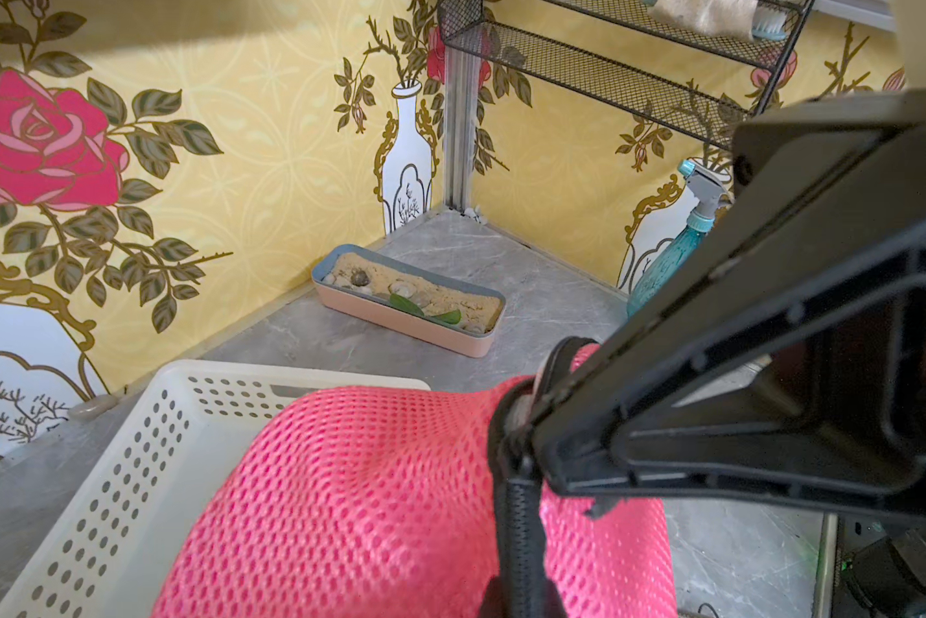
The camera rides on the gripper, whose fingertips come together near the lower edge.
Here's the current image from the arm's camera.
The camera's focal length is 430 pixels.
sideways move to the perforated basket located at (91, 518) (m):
left 0.33
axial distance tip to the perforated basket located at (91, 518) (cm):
19
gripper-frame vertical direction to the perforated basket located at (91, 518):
down
